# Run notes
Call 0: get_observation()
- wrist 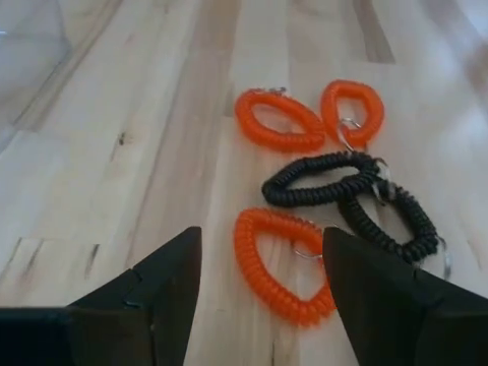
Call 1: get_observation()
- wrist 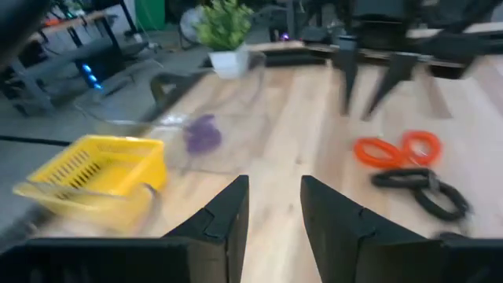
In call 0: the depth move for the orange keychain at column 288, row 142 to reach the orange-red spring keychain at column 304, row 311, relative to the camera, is closer
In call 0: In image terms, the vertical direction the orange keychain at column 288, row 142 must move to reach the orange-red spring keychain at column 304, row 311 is down.
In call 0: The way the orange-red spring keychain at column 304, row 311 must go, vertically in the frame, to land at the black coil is up.
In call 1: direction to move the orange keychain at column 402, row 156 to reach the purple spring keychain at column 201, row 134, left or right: left
